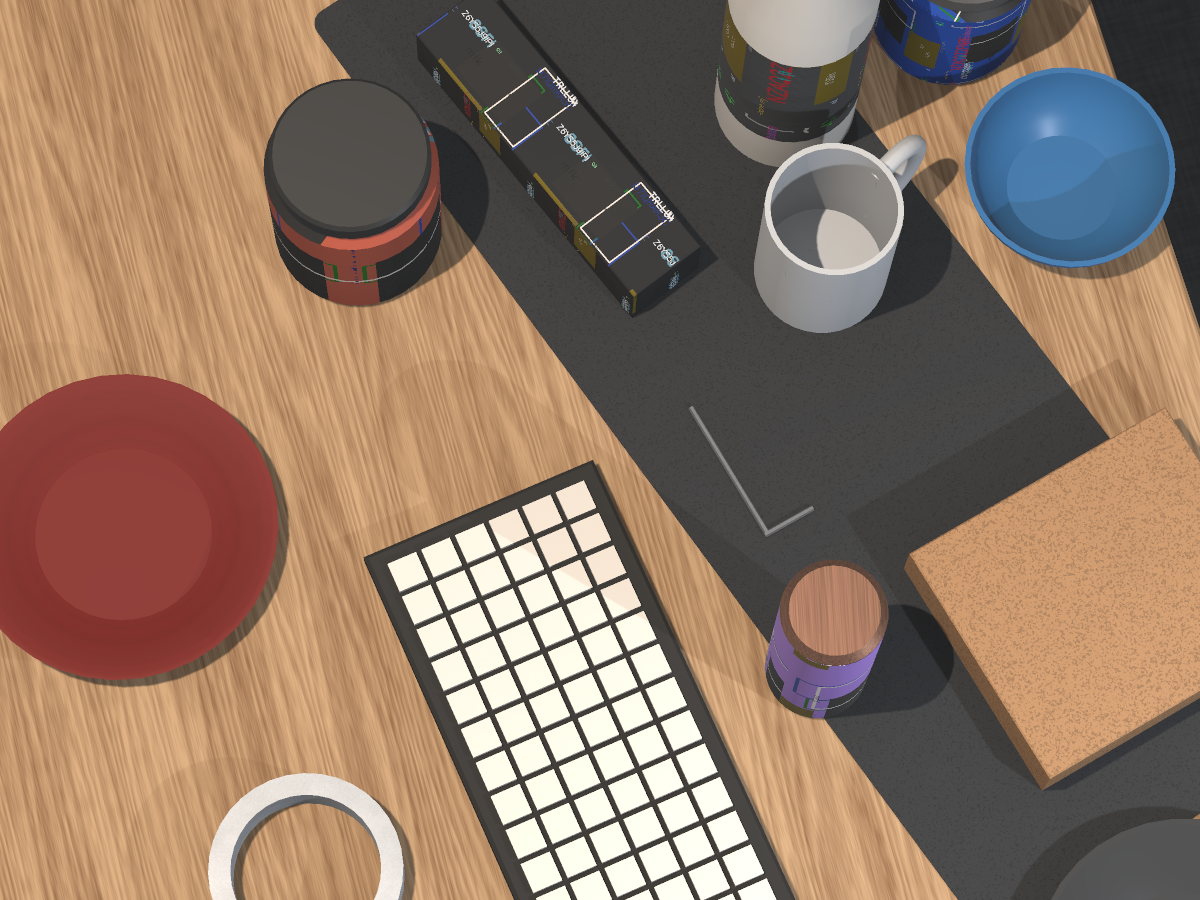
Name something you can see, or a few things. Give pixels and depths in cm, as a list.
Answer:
- hex key (739,486): 212.4 cm
- plate (130,526): 211.2 cm

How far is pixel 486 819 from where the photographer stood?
206.5cm

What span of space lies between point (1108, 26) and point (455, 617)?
3.598ft

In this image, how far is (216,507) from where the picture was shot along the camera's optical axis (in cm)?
211.4

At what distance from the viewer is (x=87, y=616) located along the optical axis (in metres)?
2.098

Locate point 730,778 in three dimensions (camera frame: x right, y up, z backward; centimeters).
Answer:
(6.7, -16.8, -207.3)

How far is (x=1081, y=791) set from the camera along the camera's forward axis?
6.849 feet

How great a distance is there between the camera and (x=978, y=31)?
2111mm

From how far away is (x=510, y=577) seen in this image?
209.9 cm

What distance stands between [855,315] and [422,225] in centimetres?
23.7

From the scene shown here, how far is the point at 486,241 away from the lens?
2.161 m

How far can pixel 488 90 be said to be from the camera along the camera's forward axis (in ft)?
7.029

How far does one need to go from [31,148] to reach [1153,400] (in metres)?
0.612

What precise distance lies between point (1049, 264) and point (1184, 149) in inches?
34.85

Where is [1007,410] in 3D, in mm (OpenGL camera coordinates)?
(215, 21, -2141)
